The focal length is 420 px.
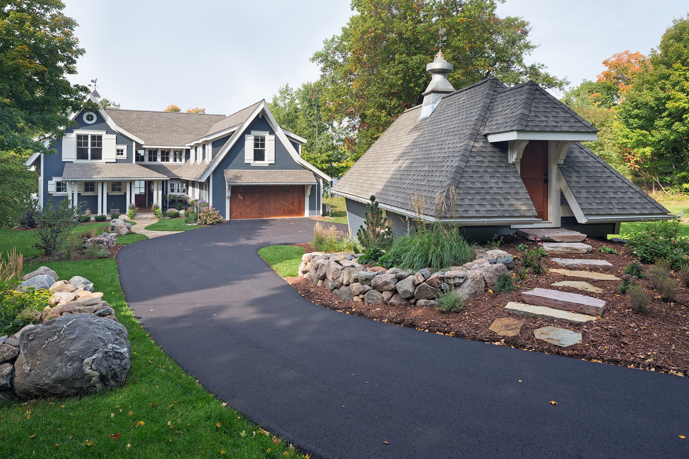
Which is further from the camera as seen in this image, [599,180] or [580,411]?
[599,180]

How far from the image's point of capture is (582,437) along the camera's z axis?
3.94m

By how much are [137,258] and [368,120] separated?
15087 millimetres

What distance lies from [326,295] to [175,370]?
4.27m

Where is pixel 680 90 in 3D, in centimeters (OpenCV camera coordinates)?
(2358, -978, 2972)

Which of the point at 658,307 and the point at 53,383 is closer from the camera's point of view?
the point at 53,383

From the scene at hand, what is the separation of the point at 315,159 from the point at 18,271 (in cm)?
2666

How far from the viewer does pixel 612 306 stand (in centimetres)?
661

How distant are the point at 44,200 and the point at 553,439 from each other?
31.3 m

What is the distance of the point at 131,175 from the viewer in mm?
27000

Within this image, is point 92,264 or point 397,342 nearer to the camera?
point 397,342

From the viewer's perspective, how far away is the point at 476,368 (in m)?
5.48

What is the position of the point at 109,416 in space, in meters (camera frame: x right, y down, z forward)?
(-2.46, 1.96, 4.42)

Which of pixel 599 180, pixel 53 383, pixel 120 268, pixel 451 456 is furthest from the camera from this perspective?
pixel 120 268

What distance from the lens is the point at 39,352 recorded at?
16.2 ft

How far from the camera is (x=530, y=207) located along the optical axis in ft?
30.8

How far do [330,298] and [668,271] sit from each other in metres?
6.40

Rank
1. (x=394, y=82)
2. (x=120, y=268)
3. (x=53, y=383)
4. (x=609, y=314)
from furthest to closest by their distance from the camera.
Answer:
(x=394, y=82) > (x=120, y=268) > (x=609, y=314) > (x=53, y=383)

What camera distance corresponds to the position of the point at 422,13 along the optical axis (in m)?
23.5

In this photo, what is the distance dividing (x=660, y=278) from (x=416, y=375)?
14.9 ft

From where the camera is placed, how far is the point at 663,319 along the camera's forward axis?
612 centimetres

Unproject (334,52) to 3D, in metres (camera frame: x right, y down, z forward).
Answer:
(-0.84, -14.76, 35.19)

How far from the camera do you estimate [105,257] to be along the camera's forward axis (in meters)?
14.3
